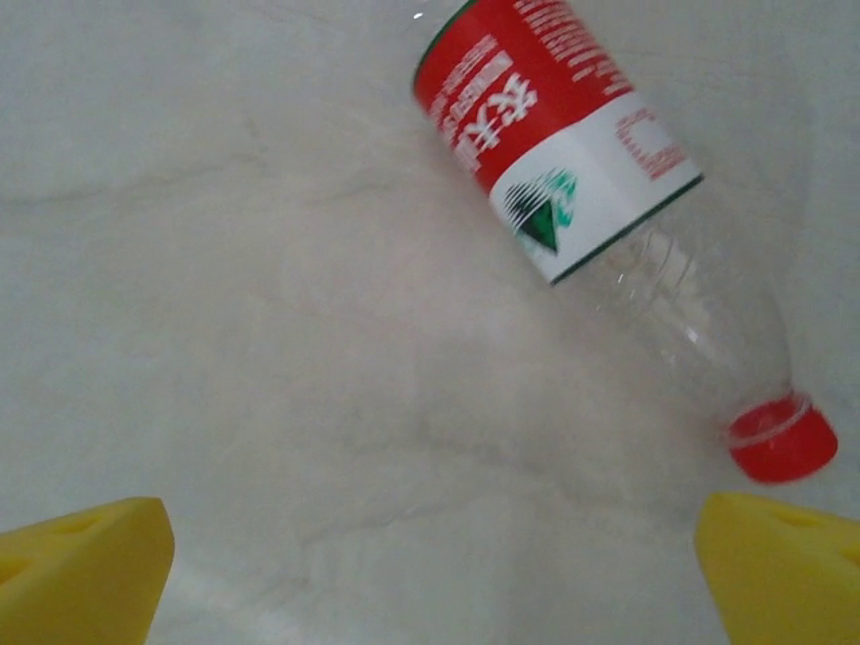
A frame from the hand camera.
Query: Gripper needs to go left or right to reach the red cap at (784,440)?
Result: right
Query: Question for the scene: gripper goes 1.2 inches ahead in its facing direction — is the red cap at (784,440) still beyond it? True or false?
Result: true
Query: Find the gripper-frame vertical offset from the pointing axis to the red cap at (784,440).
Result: 1.6 inches down
